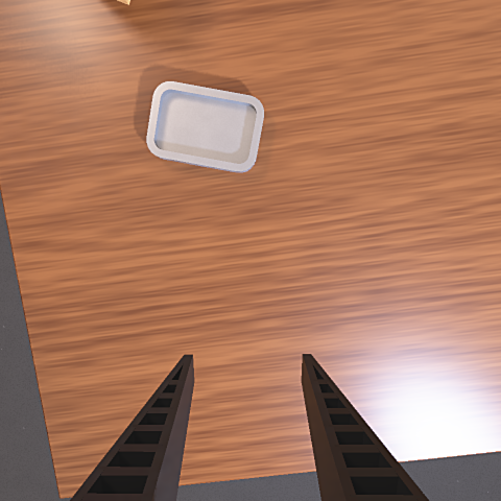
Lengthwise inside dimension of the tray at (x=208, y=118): 68 millimetres
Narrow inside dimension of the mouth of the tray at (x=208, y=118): 42 millimetres
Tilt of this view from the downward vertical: 6 degrees
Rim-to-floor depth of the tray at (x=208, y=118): 8 millimetres
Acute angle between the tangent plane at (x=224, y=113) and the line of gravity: 90 degrees
